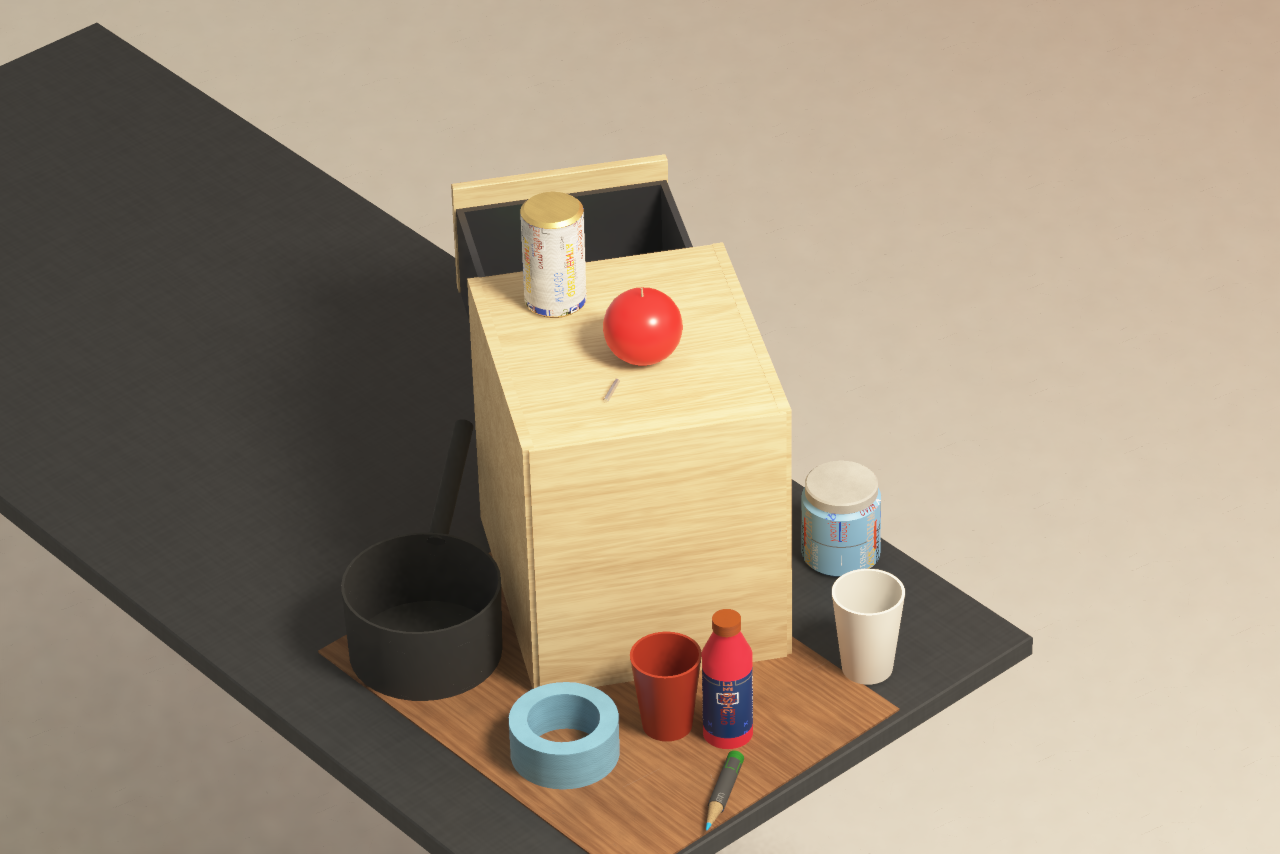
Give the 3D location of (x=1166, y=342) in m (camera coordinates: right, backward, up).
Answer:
(0.780, -6.440, 0.125)

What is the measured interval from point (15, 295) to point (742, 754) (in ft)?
4.002

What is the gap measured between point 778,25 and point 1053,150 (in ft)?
1.877

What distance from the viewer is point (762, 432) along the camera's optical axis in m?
4.466

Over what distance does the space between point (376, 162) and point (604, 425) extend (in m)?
2.483

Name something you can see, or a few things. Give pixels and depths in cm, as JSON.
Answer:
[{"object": "bottle", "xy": [727, 683], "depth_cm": 448.5}, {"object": "can", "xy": [553, 254], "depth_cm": 454.6}]

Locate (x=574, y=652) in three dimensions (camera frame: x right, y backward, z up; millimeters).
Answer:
(-69, -4589, -238)

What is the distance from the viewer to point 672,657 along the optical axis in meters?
4.555

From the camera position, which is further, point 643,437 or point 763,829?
point 763,829

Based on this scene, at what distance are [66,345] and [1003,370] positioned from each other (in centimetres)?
174.4

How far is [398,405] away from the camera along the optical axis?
16.507ft

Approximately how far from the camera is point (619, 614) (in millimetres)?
4571

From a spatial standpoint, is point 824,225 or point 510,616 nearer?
point 510,616

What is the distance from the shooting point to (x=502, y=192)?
4840 millimetres

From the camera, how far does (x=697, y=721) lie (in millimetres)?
4576

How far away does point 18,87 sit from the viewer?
5591 millimetres

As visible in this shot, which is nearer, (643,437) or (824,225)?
(643,437)

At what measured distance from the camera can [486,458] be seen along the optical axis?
4.726 metres
